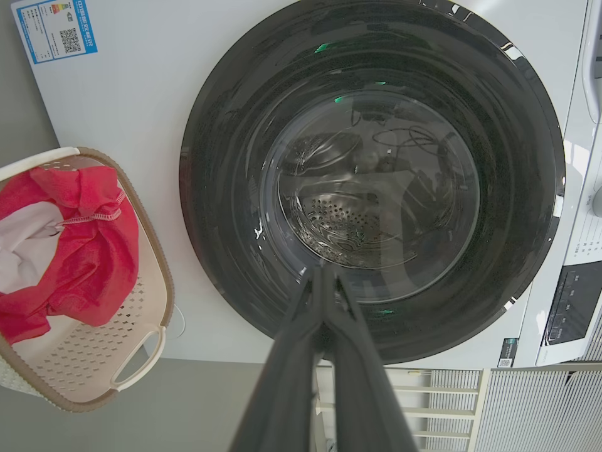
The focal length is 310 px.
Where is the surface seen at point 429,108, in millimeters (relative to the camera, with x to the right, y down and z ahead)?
(147, -136, 336)

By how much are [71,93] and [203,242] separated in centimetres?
25.5

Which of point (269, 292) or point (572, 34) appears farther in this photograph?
point (269, 292)

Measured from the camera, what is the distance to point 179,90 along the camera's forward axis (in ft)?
1.23

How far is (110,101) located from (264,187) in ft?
0.72

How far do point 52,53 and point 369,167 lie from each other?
0.42 m

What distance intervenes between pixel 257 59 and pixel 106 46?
199 millimetres

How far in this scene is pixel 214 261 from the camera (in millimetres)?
418

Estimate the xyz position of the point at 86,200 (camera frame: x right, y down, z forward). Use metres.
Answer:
(-0.198, -0.024, 0.297)

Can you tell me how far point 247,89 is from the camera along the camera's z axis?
0.33 m

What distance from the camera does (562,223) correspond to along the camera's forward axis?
0.34 meters

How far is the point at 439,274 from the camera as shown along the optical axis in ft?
1.30

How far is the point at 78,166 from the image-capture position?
354 millimetres

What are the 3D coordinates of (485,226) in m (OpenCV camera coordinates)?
(0.225, 0.001, 0.352)

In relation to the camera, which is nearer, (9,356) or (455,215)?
(9,356)

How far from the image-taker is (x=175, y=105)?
0.39 meters

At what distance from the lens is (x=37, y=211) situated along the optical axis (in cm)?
32.6

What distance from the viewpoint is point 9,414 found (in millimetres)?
376

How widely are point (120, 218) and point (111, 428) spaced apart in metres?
0.41

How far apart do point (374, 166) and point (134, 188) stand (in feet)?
1.07
